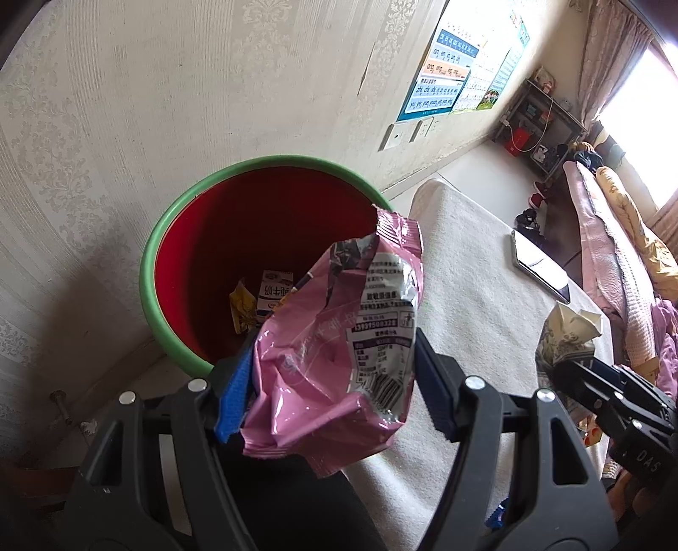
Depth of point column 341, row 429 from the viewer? 9.0 centimetres
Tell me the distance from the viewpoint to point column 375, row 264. 11.8 centimetres
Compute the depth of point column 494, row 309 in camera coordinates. 26.9 centimetres
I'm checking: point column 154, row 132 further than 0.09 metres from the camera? yes
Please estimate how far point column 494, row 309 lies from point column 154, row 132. 44.3 centimetres
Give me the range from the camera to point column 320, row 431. 8.9 centimetres
